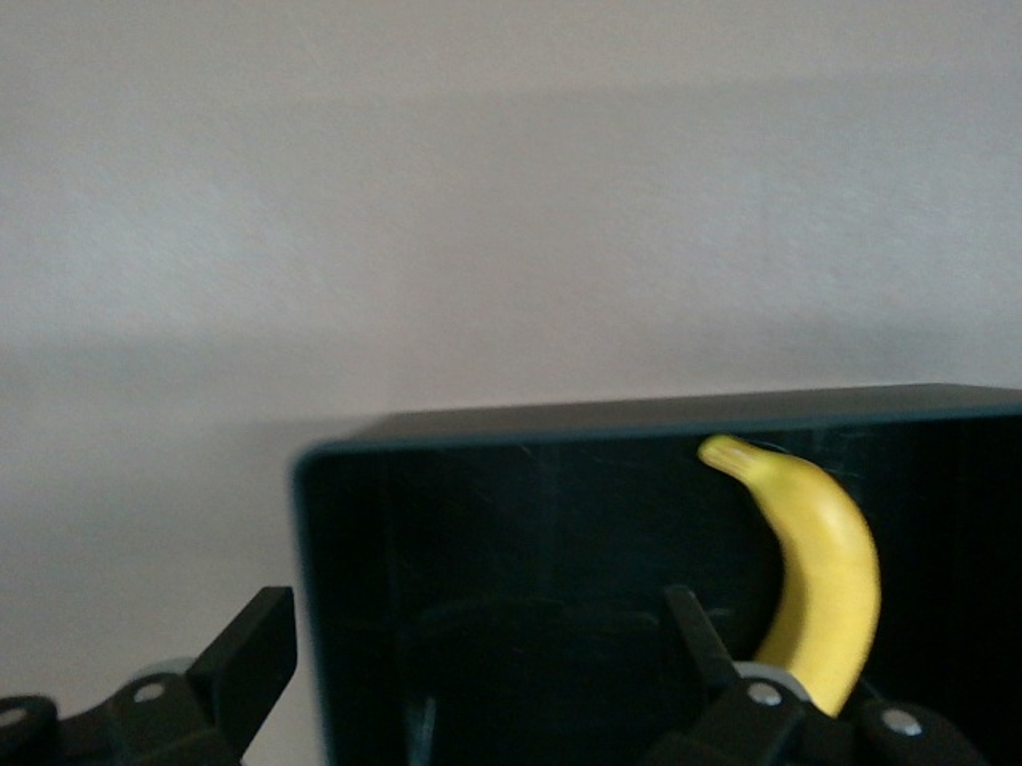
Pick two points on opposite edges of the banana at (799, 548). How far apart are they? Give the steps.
Physical size ≈ 12.4 cm
Edges: (773, 452), (843, 704)
Size in pixels = √((843 - 773)² + (704 - 452)²) = 262 px
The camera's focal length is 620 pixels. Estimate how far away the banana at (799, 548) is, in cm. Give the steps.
Depth = focal length · physical size / size in pixels = 620 · 12.4 / 262 = 29.3 cm
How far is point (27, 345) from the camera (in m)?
0.310
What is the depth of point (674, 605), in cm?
14.1
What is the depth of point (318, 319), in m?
0.308
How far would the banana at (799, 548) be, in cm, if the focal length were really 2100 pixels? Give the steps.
Depth = focal length · physical size / size in pixels = 2100 · 12.4 / 262 = 99.4 cm
